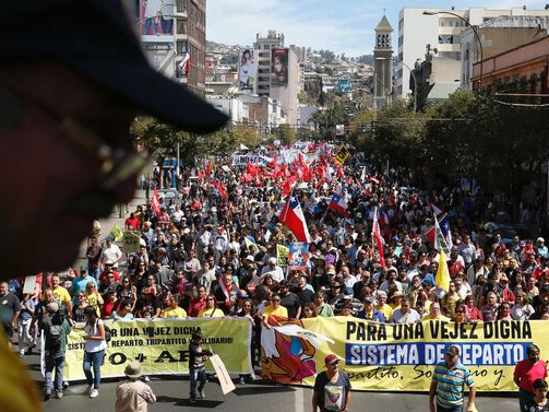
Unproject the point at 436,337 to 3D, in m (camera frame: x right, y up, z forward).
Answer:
(2.33, -1.89, 13.61)

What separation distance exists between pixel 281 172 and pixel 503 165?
57.1 feet

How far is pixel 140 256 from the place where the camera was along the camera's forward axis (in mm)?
21372

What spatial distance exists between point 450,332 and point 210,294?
497cm

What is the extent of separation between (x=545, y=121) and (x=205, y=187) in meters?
16.9

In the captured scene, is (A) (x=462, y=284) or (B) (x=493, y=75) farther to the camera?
(B) (x=493, y=75)

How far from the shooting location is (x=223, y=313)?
1566 centimetres

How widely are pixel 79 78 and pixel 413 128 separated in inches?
2264

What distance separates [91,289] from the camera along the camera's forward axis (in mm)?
15583

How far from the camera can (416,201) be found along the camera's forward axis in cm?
3629

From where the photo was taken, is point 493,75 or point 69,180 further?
point 493,75

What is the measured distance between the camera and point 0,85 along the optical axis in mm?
978

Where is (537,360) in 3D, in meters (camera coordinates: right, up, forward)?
(3.05, -1.78, 10.92)

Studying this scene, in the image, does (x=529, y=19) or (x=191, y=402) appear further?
(x=529, y=19)

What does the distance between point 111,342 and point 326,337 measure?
335 cm

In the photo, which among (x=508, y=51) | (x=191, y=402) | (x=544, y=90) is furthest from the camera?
(x=508, y=51)

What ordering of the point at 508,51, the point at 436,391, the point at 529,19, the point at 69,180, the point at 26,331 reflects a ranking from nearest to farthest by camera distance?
the point at 69,180 → the point at 436,391 → the point at 26,331 → the point at 508,51 → the point at 529,19

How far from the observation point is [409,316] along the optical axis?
45.6 feet

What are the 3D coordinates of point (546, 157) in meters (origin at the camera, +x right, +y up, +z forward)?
(10.52, 1.86, 36.46)

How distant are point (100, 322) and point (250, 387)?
8.05 feet

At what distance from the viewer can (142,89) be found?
103 cm

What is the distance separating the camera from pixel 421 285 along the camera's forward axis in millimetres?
16318

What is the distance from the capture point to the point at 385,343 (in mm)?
13744
